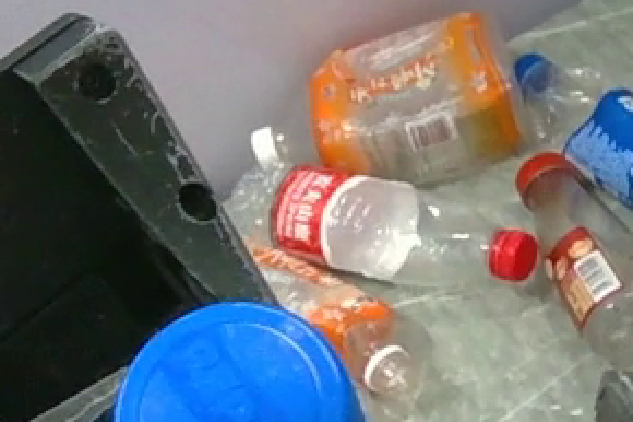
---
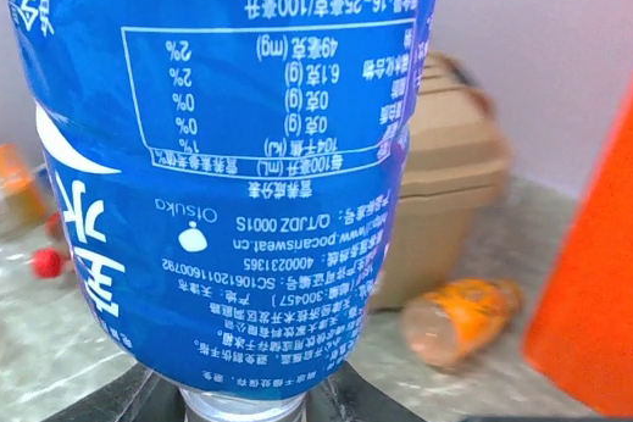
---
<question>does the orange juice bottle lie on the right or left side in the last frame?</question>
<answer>right</answer>
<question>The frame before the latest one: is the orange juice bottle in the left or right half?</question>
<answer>right</answer>
